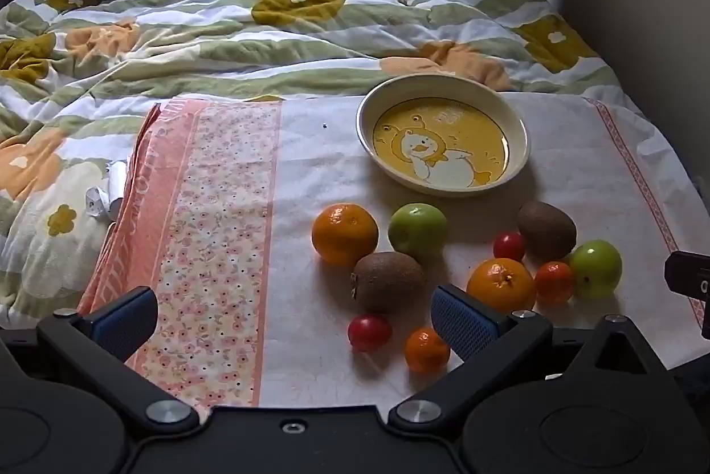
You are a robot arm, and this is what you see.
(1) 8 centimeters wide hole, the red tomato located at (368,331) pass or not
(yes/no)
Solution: Yes
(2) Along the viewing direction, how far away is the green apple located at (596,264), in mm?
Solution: I'd estimate 306 millimeters.
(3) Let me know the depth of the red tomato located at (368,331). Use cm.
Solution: About 32.3 centimeters from the camera.
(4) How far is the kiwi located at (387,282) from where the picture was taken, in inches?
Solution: It's 13.1 inches away.
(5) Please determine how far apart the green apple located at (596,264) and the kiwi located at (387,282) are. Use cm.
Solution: I get 19.7 centimeters.
